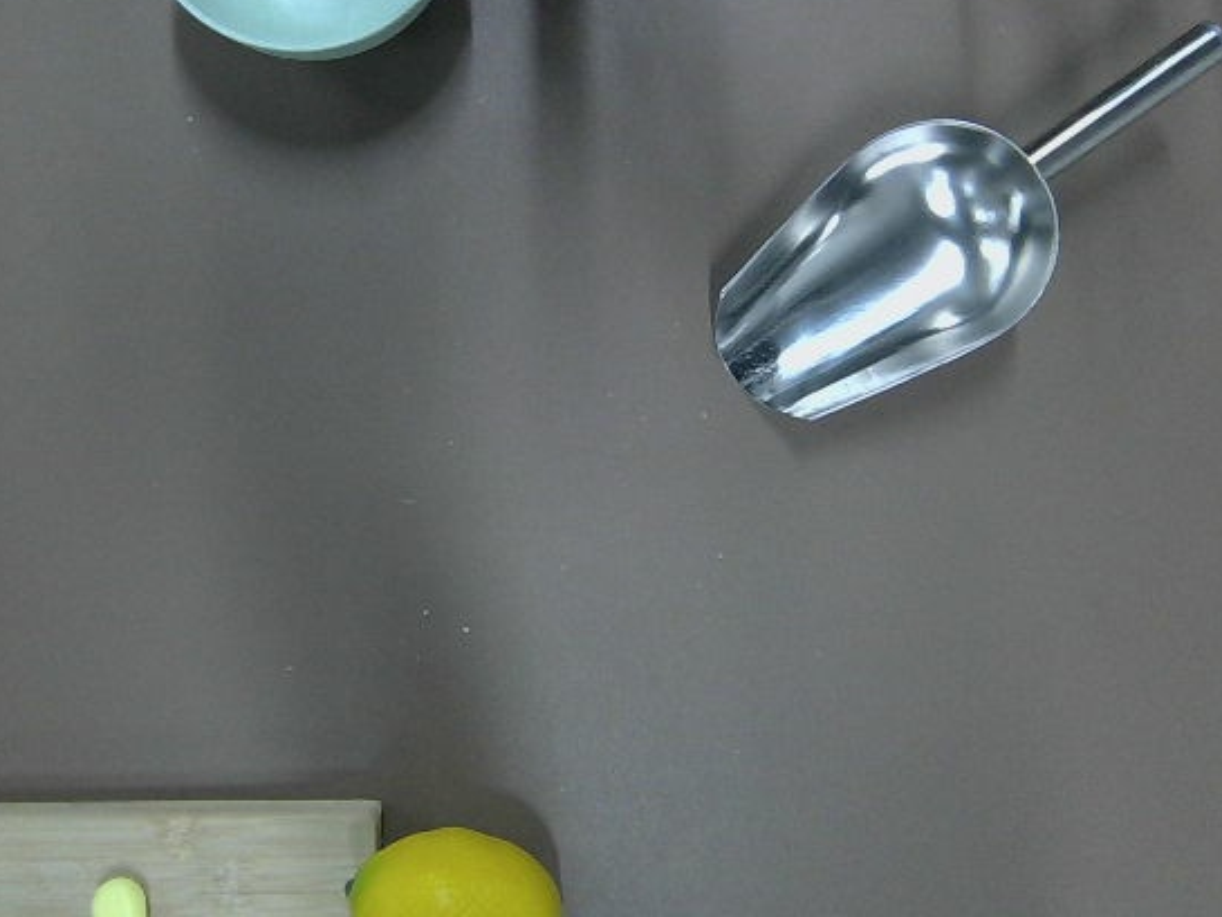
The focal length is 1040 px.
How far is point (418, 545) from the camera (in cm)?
46.3
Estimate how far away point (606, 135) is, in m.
0.474
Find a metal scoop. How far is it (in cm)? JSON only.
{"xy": [922, 249], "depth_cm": 44.4}
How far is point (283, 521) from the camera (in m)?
0.463
